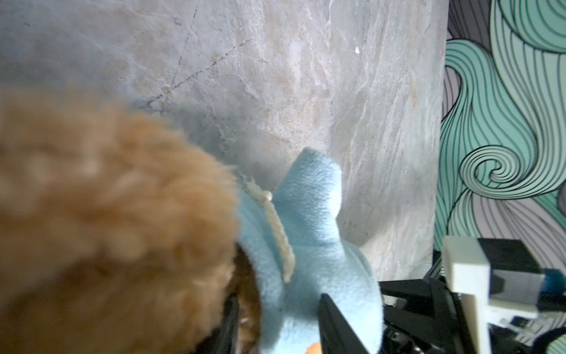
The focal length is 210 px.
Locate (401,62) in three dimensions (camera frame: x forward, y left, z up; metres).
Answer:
(0.335, -0.185, 0.165)

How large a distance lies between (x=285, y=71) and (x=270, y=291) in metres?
0.18

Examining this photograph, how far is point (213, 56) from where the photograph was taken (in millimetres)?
155

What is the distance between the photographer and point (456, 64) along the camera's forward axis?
0.49 metres

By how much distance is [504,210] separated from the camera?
48.8cm

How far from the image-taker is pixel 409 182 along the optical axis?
40.5 centimetres

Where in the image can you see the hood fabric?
(310, 224)

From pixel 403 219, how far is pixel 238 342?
40.2cm

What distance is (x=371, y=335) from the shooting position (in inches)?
3.99

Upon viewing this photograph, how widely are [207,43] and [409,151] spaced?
37.1 cm

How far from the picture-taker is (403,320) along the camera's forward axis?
18.4cm

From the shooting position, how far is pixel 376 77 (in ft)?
0.97

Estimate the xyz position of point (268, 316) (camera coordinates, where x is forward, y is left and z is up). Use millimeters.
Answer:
(86, 6, -55)

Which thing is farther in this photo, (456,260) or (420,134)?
(420,134)

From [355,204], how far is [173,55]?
0.26m

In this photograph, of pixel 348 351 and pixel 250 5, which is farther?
pixel 250 5

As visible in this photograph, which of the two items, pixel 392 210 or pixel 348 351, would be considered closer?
pixel 348 351

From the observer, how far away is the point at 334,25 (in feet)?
0.76
